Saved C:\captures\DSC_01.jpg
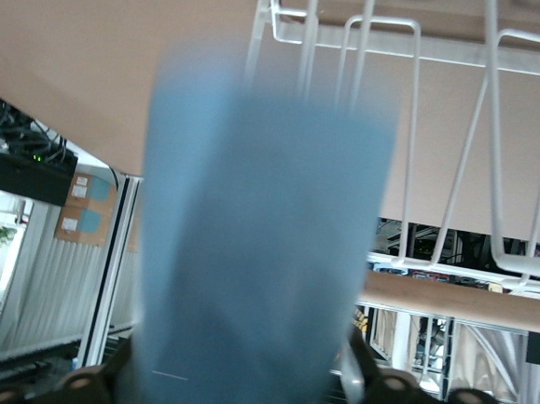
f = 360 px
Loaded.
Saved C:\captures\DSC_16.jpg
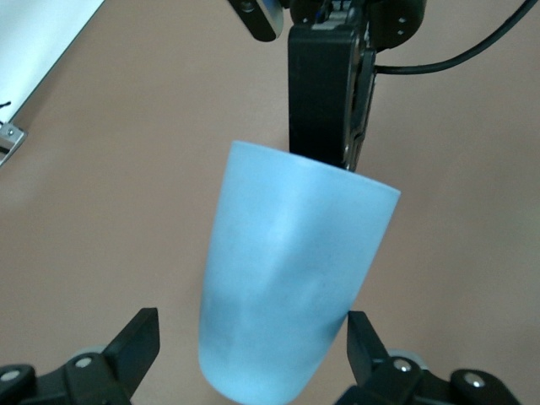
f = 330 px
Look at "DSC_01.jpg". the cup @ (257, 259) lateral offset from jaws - 7 mm right
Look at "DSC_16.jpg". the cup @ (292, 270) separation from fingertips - 57 mm
